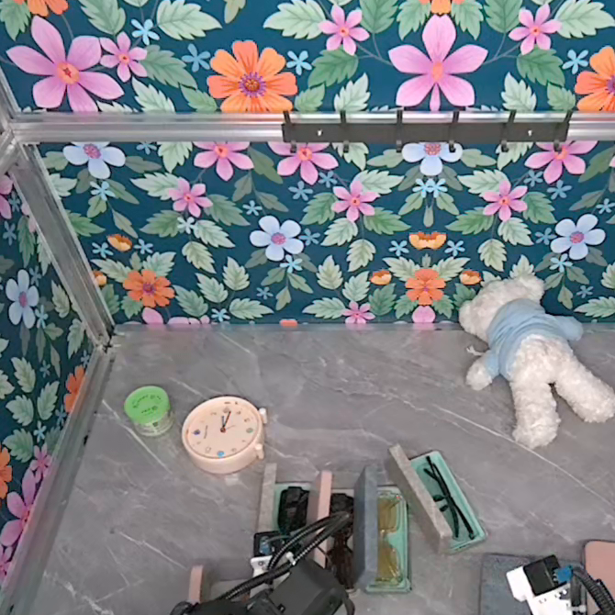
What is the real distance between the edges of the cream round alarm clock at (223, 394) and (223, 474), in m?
0.132
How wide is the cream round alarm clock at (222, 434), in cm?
13.1
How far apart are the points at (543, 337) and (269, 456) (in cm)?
47.5
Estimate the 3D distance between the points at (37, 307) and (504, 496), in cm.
79.1
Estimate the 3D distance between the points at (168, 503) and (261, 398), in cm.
23.0
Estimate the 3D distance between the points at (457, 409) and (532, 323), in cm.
18.7
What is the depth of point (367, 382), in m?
1.147
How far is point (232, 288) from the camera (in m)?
1.201
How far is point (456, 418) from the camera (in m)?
1.100
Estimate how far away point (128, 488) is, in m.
1.016
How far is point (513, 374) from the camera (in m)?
1.077
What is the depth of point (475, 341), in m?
1.187
